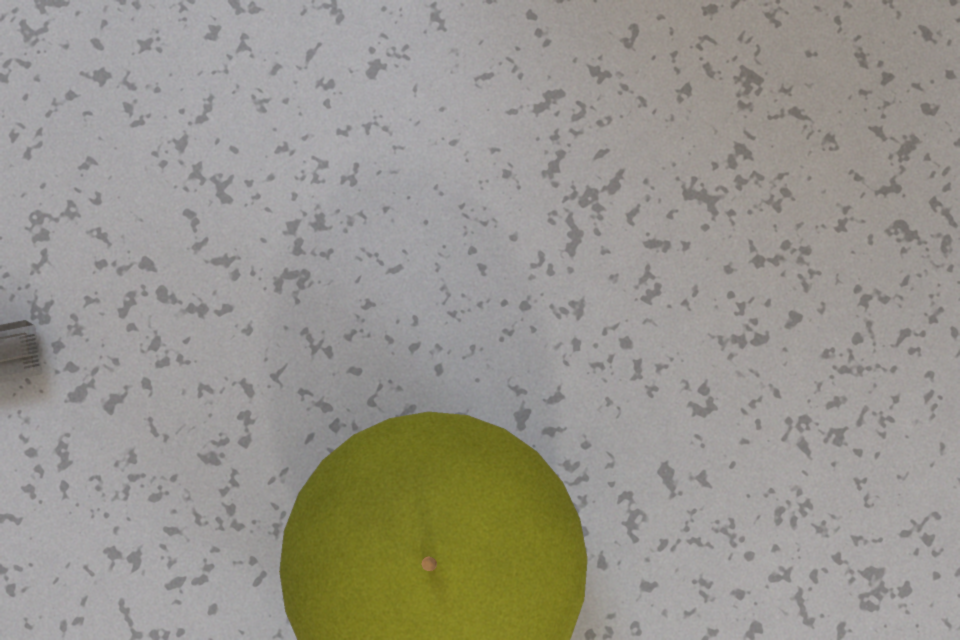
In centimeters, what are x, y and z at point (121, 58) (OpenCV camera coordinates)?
(-8.5, -6.2, 34.2)

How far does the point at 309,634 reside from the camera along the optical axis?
27.6 cm

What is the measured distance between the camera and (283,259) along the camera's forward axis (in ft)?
1.09

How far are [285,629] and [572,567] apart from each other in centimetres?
7.6

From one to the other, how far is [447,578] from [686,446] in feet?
0.27

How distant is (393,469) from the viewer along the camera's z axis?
0.897 feet

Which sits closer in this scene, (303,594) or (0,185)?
(303,594)

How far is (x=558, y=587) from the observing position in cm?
27.5

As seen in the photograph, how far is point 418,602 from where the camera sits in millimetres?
265

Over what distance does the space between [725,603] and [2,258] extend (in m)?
0.18

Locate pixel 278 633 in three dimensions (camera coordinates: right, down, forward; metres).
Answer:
(-0.045, 0.069, 0.319)

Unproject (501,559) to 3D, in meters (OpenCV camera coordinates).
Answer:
(0.004, 0.045, 0.267)

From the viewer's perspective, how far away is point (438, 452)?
27.6 cm

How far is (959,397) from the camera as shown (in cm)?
32.9

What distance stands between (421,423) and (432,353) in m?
0.05

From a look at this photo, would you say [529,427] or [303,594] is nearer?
[303,594]

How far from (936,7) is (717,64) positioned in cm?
5.5

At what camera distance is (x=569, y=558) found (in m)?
0.28

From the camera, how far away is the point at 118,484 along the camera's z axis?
324 millimetres

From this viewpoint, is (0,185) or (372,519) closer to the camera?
(372,519)

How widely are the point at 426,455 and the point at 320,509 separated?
0.075 ft
